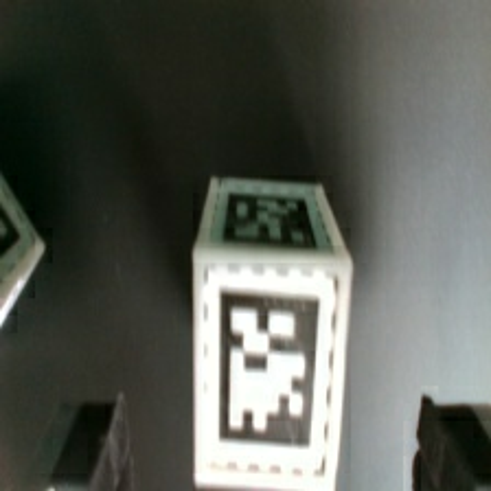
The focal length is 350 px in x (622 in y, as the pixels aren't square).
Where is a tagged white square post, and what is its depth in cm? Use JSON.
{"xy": [272, 264], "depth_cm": 6.7}
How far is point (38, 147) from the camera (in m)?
0.092
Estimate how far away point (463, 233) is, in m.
0.097
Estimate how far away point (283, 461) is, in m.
0.075
